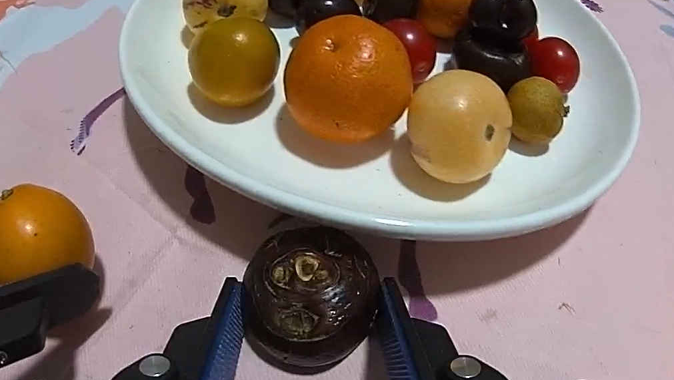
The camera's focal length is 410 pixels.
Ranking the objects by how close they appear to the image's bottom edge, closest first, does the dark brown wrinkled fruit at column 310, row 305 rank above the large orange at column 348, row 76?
Yes.
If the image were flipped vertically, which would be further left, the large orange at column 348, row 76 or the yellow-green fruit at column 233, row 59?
The yellow-green fruit.
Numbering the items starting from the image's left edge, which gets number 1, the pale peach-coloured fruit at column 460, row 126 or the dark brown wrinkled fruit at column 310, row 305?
The dark brown wrinkled fruit.
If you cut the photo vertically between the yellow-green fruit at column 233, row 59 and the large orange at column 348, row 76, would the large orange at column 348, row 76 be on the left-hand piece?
No.
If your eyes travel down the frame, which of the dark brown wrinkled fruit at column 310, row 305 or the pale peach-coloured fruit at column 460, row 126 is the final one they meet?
The dark brown wrinkled fruit.
